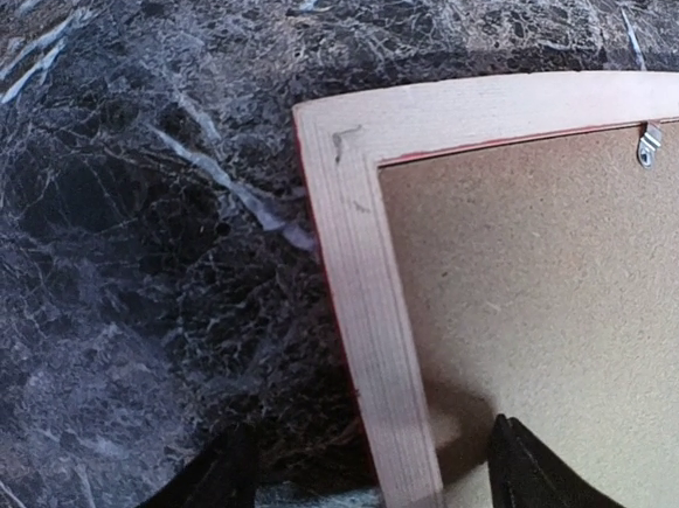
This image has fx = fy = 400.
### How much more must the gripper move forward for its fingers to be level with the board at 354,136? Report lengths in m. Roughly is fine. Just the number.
0.03

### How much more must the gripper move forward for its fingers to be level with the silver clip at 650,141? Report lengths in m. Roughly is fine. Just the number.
0.05

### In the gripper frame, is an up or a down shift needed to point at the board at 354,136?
up

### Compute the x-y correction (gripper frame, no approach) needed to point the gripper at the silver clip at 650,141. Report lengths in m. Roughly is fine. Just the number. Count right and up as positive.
+0.09, +0.07

